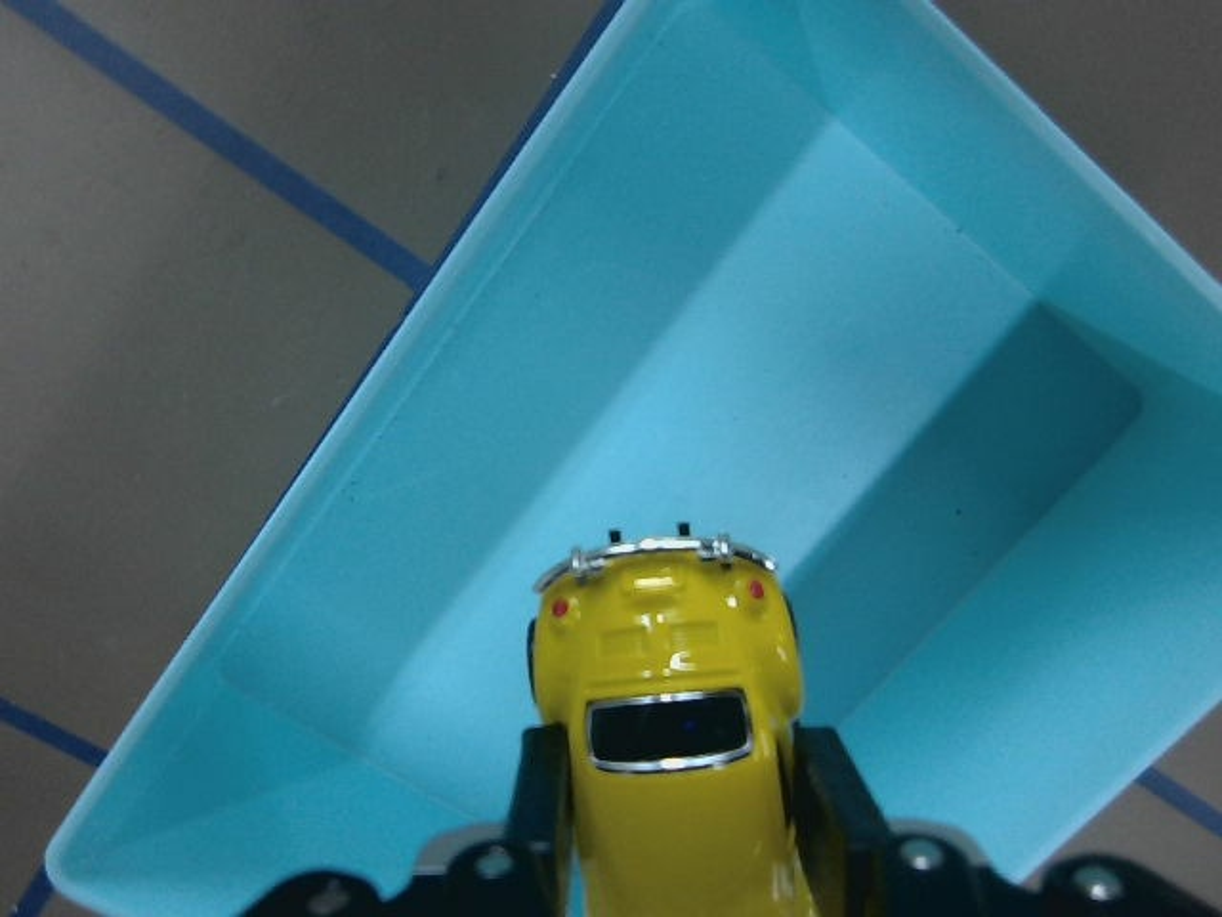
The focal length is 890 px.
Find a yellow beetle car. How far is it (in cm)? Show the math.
Position in the image: (663, 644)
Opposite edges: (565, 729), (794, 717)
Size in the image = √((794 − 565)² + (729 − 717)²) = 229 px
Real size ≈ 3.7 cm
Distance from the camera = focal length × real size / size in the image = 890 × 3.7 / 229 = 14.4 cm
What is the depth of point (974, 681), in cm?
32.3
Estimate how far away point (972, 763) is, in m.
0.305
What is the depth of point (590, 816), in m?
0.137
